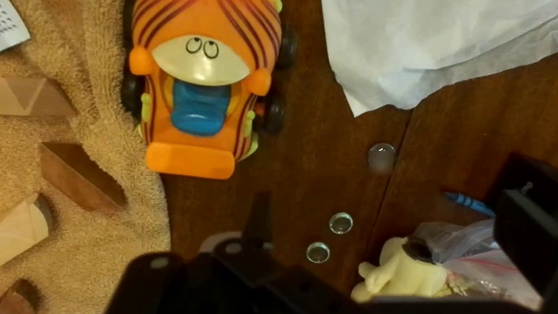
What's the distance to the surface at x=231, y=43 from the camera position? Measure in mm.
approximately 212 mm

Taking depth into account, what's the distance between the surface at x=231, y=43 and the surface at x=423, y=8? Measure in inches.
approximately 5.0 in

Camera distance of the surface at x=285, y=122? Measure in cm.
approximately 29.3 cm

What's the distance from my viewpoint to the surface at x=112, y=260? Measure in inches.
approximately 12.8 in

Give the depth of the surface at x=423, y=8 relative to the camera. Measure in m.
approximately 0.255 m

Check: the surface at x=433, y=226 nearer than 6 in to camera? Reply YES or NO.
NO

